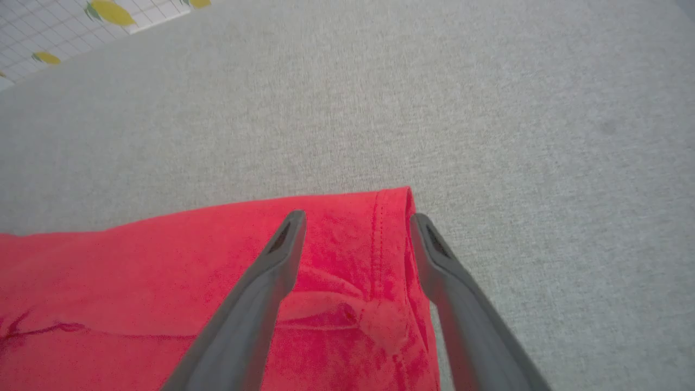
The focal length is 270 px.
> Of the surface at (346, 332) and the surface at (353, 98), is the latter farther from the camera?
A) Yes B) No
A
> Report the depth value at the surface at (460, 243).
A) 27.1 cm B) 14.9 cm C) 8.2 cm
B
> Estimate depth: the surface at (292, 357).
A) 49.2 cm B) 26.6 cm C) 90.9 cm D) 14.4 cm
D
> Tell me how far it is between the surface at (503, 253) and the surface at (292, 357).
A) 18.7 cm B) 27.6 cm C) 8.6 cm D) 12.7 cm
D
